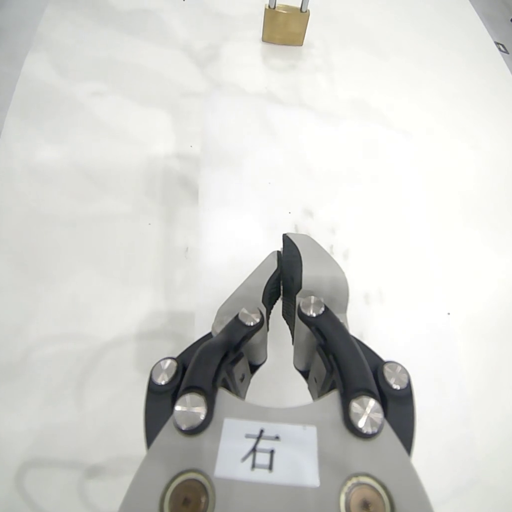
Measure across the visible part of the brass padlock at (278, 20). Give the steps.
Actual size ≈ 4.4 cm
Edge pixels: (263, 19), (307, 23)
Size in the image = √((307 - 263)² + (23 - 19)²) = 44 px
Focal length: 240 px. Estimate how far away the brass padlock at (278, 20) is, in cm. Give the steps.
Distance = focal length × actual size / size in the image = 240 × 4.4 / 44 = 24.0 cm
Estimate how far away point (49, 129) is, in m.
0.194
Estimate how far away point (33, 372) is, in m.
0.145
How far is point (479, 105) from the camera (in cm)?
26.3
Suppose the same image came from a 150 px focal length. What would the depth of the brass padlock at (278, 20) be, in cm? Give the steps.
Distance = focal length × actual size / size in the image = 150 × 4.4 / 44 = 15.0 cm
